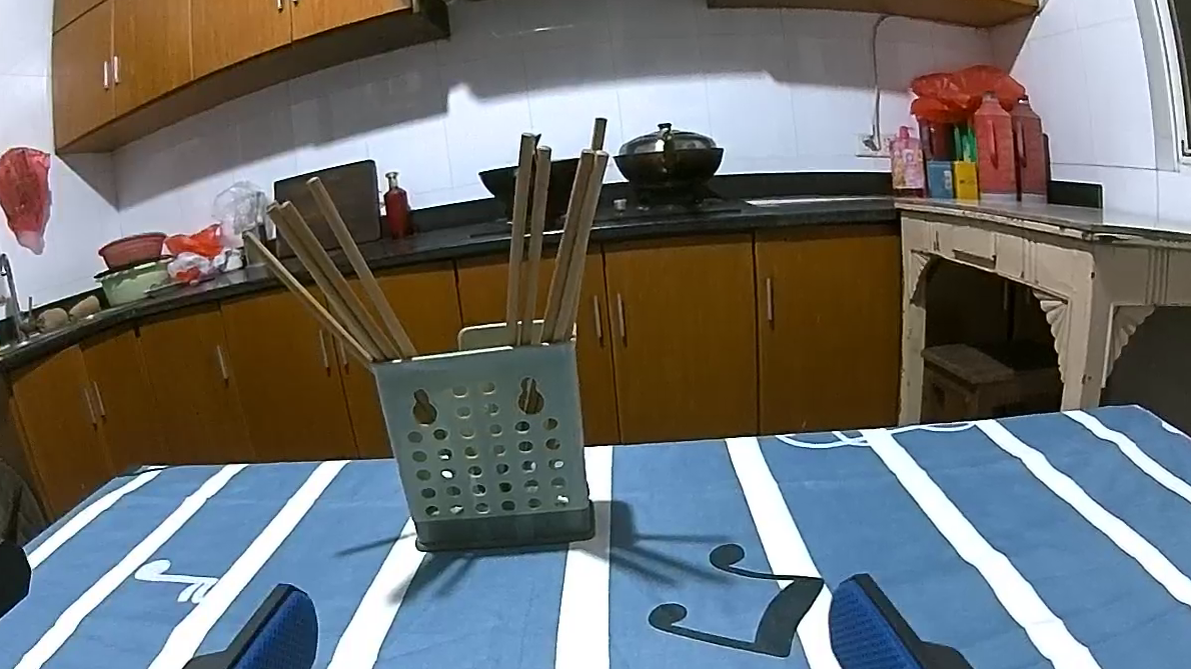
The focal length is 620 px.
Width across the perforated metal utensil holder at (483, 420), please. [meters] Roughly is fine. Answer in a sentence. The span of the perforated metal utensil holder at (483, 420) from edge to edge is 0.13 m.
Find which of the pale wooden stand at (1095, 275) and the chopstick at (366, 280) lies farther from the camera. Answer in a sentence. Of the pale wooden stand at (1095, 275) and the chopstick at (366, 280), the one with the larger depth is the pale wooden stand.
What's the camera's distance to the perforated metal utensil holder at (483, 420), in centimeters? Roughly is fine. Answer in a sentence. Seen from the camera, the perforated metal utensil holder at (483, 420) lies at a depth of 39 cm.
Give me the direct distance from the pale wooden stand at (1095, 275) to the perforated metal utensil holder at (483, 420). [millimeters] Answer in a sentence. The 3D distance between the pale wooden stand at (1095, 275) and the perforated metal utensil holder at (483, 420) comes to 875 mm.
